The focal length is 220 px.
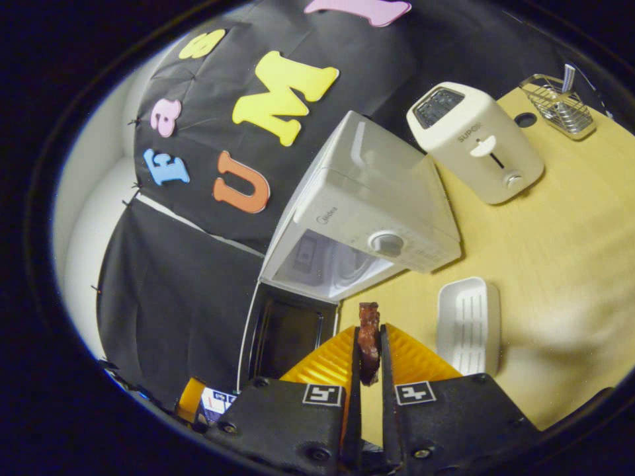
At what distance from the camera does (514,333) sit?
0.146m

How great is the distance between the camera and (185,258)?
1.029 metres

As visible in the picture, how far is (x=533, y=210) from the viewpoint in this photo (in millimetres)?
183

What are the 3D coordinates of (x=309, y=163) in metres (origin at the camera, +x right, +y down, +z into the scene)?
(-0.040, -0.305, 0.731)

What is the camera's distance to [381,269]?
0.416 m

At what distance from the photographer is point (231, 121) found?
65.0 centimetres

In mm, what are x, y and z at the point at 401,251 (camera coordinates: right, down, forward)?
(116, 21, 277)

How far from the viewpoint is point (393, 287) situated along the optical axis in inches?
16.70

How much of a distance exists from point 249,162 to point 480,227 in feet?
2.690

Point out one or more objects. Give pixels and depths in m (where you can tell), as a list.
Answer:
- white tray [468,324]: 0.210 m
- wire rack [557,106]

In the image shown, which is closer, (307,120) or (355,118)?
(355,118)

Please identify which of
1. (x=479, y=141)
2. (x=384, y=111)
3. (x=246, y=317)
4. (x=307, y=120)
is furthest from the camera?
(x=246, y=317)

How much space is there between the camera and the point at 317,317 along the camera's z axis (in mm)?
522

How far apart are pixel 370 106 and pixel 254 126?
0.413 m

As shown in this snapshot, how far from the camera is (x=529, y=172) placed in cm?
16.9

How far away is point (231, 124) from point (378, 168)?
2.284 feet

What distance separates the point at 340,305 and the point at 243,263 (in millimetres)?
661

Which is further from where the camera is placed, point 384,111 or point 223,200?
point 223,200
